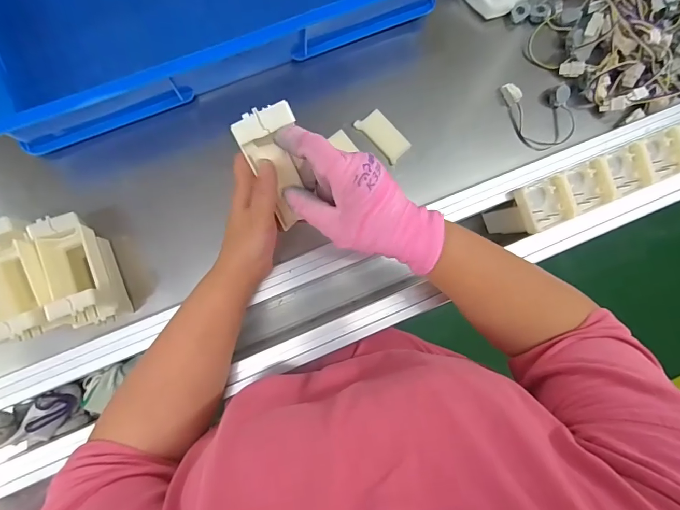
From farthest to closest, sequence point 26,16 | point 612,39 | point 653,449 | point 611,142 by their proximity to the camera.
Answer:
point 612,39 > point 26,16 > point 611,142 > point 653,449

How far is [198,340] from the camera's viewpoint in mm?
325

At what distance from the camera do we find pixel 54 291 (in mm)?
435

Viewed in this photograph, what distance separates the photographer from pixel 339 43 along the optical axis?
54.0 cm

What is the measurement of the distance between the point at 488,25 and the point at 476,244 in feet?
1.46

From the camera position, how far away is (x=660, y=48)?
1.873 feet

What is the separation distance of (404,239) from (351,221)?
0.150ft

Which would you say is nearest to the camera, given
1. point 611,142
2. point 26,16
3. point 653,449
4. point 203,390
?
point 653,449

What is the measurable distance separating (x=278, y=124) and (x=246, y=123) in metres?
0.02

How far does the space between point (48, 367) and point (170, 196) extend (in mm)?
318

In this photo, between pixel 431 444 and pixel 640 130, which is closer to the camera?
pixel 431 444

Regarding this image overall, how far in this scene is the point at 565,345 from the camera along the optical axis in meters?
0.31

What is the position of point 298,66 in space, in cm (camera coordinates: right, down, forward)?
(-6.1, -27.9, 58.5)

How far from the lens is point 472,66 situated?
0.61 meters

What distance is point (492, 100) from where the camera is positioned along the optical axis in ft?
1.99

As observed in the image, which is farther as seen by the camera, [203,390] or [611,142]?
[611,142]

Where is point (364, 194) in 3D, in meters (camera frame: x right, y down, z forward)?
(0.018, -0.045, 0.294)

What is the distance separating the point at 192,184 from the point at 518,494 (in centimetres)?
57.9

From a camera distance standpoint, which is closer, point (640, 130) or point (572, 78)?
point (640, 130)

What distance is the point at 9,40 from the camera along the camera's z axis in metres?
0.52

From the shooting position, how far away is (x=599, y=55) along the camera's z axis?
24.02 inches

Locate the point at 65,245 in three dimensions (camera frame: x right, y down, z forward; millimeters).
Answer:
(-319, -11, 458)

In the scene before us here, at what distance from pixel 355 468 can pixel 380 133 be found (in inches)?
17.38
